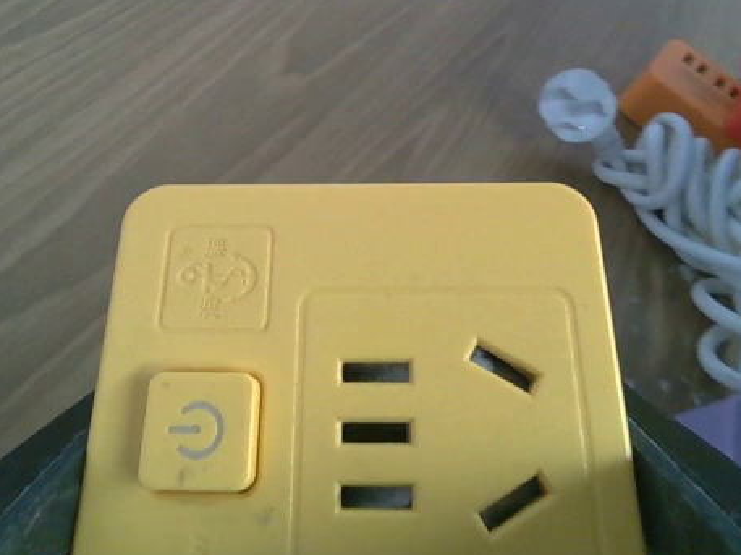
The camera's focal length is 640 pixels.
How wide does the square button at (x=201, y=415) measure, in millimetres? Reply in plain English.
From the image, the width of the square button at (x=201, y=415) is estimated at 12 millimetres.
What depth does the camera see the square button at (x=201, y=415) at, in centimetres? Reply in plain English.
The range from the camera to the square button at (x=201, y=415) is 6.7 centimetres.
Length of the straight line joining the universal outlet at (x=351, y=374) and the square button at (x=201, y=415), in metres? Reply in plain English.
The distance separating the universal outlet at (x=351, y=374) and the square button at (x=201, y=415) is roughly 0.017 metres.
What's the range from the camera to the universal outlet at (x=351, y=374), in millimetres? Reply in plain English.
The distance between the lens and the universal outlet at (x=351, y=374) is 71 millimetres.
